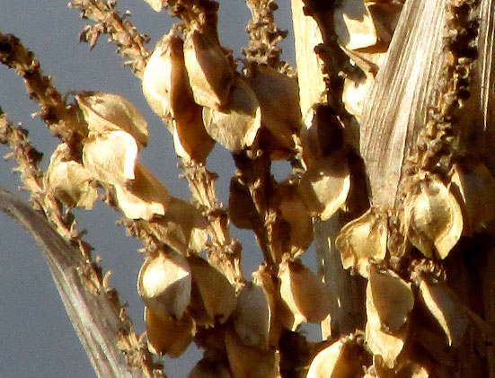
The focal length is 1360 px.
Input: What is the depth value of the point at (204, 145)? Measure in inches.
Output: 5.5in
Input: How far is the thin lateral branch located at (216, 221) to the seed pod located at (382, 337)? Measure in inches.
Output: 1.0in
Input: What's the camera's distance to the thin lateral branch located at (216, 221)? Measure in inches.
Output: 5.8in
Input: Can you estimate how far the dried seed capsule located at (432, 217) is from the point at (98, 143)? Measure in inches.
Output: 1.3in
Input: Depth of the point at (234, 271) from the viewer? Measure in inches.
Output: 5.9in
Input: How far does the seed pod located at (382, 337) lie from the point of view of this shot? Measure in inches.
Output: 5.1in
Input: What is the distance between the camera and the dried seed capsule located at (432, 217)? Measure in inches.
Output: 5.2in
